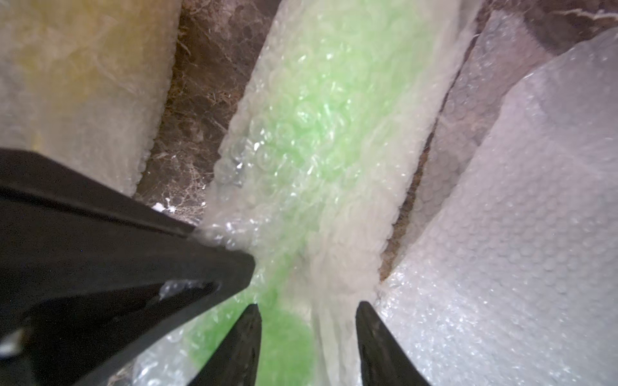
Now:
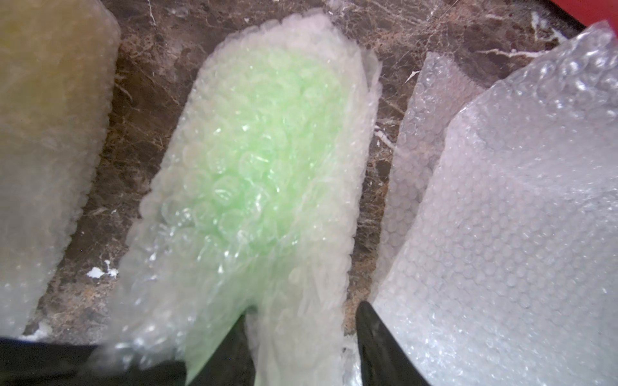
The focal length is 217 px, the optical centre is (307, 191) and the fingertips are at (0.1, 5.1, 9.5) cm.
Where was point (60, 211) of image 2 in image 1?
[135, 150]
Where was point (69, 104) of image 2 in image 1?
[144, 54]
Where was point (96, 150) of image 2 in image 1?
[162, 99]
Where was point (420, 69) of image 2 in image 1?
[480, 31]
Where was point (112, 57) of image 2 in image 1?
[177, 12]
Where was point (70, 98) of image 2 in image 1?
[145, 48]
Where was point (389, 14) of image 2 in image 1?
out of view
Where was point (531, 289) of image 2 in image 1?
[571, 276]
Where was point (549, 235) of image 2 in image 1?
[604, 224]
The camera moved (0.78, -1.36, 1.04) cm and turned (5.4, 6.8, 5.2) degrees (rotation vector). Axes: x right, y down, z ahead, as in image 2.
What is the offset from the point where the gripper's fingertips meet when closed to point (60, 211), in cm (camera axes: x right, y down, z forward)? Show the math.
Match in image 1: (135, 150)
Lens distortion: small
With the camera's turn undone = (135, 150) rotated by (-5.4, -6.8, -5.2) degrees = (88, 186)
Parallax in x = 88 − 60 = 28 px
Pixels from centre = 88 − 307 = -219 px
Depth = (focal length × move right − pixels from centre × move ahead) ÷ parallax = (217 × 0.78 − (-219) × 1.04) ÷ 28 = (169.26 − (-227.76)) ÷ 28 = 397.02 ÷ 28 = 14.2 cm
Right of the camera ≈ -16.3 cm
Down from the camera ≈ 1.2 cm
Offset = (right, down, depth) − fingertips = (-16.3, 1.2, 14.2) − (0.1, 5.1, 9.5) = (-16.4, -3.9, 4.7) cm
Would closing now pinch that exact spot? no
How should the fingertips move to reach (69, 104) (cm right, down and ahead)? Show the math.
Match in image 1: (144, 54)
Lens distortion: small
With the camera's turn undone = (144, 54) rotated by (-5.4, -6.8, -5.2) degrees = (98, 85)
Parallax in x = 98 − 69 = 29 px
Pixels from centre = 98 − 307 = -209 px
Depth = (focal length × move right − pixels from centre × move ahead) ÷ parallax = (217 × 0.78 − (-209) × 1.04) ÷ 29 = (169.26 − (-217.36)) ÷ 29 = 386.62 ÷ 29 = 13.3 cm
Right of the camera ≈ -14.7 cm
Down from the camera ≈ -5.0 cm
Offset = (right, down, depth) − fingertips = (-14.7, -5.0, 13.3) − (0.1, 5.1, 9.5) = (-14.8, -10.1, 3.8) cm
Would closing now pinch that exact spot? no
